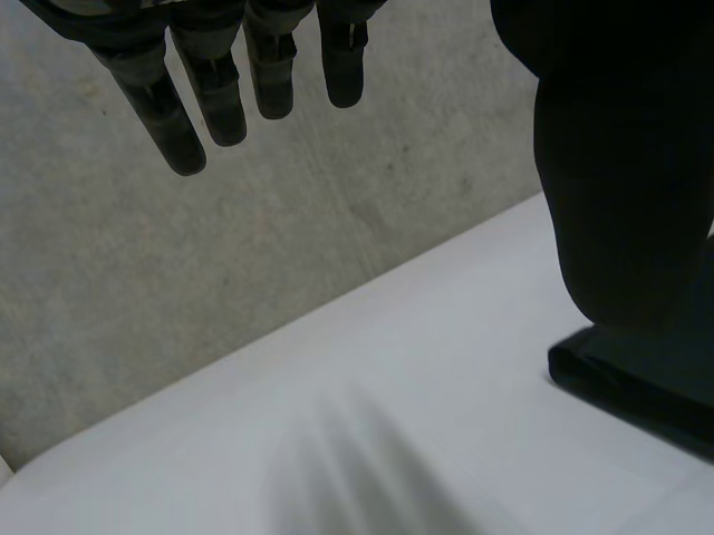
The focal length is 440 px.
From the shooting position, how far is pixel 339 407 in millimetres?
364

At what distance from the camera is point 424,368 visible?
364 mm

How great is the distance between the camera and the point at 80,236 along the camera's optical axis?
0.58 metres

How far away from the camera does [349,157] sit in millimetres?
681

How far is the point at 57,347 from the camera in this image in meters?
0.59

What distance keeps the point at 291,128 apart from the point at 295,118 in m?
0.02

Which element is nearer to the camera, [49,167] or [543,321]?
[543,321]

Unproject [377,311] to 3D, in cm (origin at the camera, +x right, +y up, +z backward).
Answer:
(2.4, -5.0, -54.5)

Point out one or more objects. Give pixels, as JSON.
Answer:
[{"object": "shorts", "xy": [625, 378]}]

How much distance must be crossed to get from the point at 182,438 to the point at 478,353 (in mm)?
304

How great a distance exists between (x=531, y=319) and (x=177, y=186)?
495 mm

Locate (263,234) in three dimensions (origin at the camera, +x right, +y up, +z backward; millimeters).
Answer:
(-141, 55, -655)

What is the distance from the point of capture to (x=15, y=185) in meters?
0.56

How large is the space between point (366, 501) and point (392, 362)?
0.16 m

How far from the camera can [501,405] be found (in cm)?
28.0

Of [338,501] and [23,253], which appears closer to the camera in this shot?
[338,501]

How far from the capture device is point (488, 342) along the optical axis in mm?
359

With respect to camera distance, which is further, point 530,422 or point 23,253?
point 23,253
